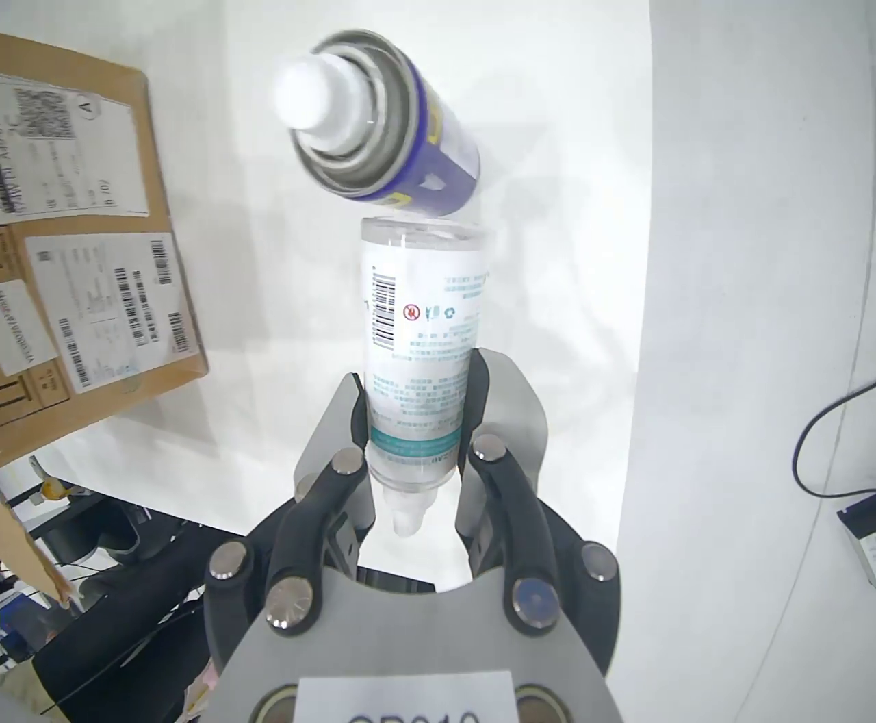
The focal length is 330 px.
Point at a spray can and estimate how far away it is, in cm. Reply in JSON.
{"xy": [424, 272], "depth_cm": 7.8}
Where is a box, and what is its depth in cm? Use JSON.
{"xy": [98, 332], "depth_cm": 21.2}
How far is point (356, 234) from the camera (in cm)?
20.8
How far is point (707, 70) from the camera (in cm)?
50.9
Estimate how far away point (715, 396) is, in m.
0.660
